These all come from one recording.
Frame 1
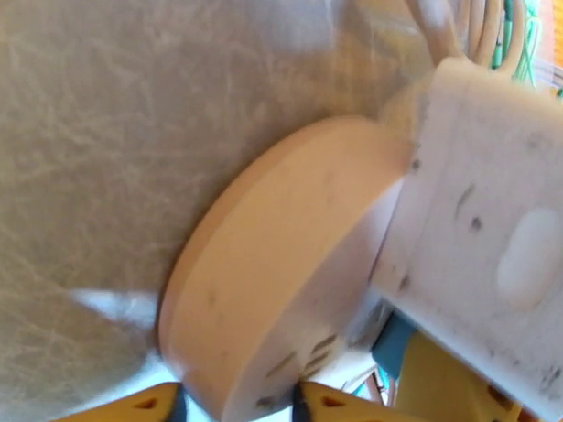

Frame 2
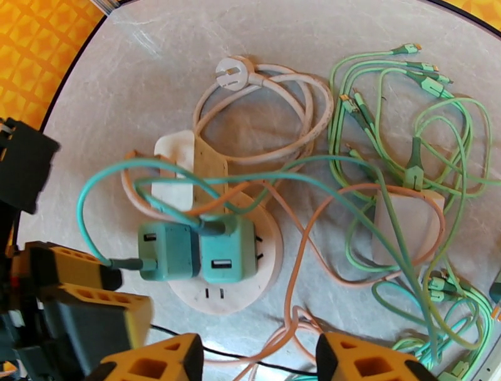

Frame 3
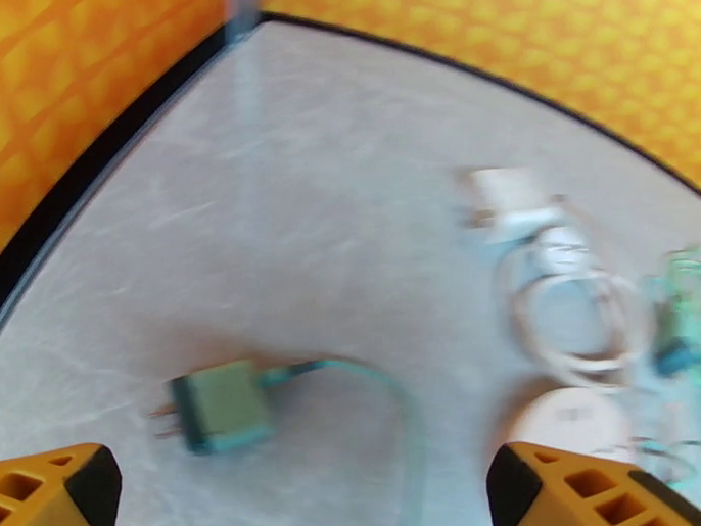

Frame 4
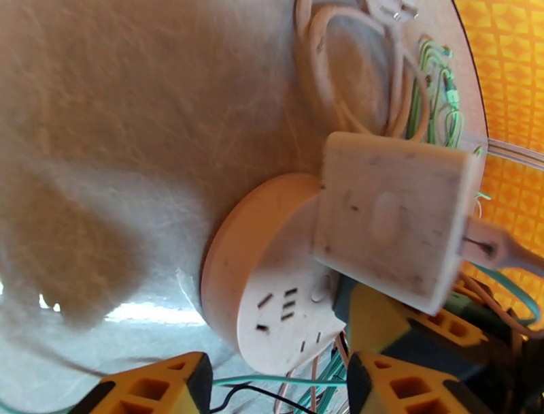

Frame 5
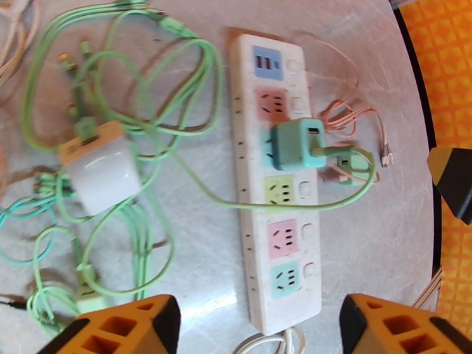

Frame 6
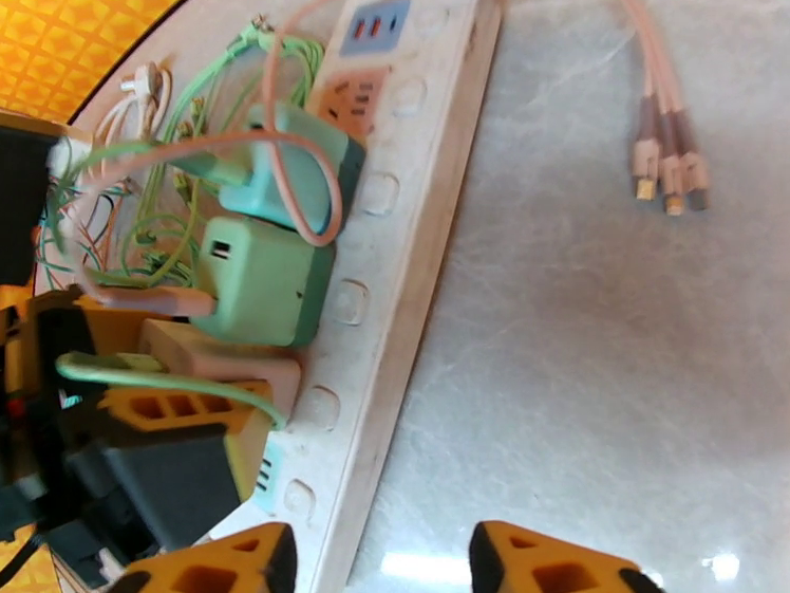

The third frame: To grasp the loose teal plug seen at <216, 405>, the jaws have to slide left.
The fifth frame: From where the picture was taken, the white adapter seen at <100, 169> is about 15.4 centimetres away.
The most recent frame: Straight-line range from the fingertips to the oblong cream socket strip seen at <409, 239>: 10.1 centimetres.
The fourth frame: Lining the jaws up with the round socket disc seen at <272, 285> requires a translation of 0.3 centimetres to the left and 1.2 centimetres up.
